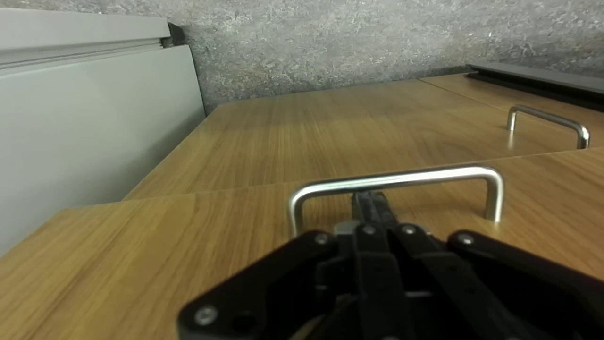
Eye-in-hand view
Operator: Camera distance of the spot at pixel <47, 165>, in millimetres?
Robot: 343mm
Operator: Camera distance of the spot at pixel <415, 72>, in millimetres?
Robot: 893mm
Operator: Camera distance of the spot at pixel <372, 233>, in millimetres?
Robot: 124mm
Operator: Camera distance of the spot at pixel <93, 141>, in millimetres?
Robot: 421mm
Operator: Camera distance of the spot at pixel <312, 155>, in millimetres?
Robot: 394mm
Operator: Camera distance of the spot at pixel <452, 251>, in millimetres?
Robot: 118mm
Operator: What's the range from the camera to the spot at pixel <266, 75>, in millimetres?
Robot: 890mm
